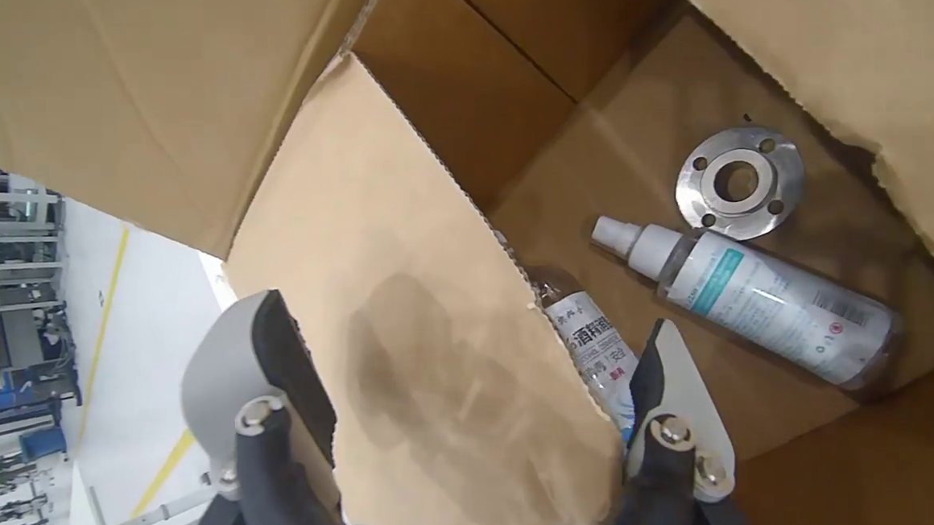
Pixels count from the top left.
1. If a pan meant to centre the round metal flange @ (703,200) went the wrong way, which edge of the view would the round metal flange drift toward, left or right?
Right.
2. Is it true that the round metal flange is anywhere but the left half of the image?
Yes.
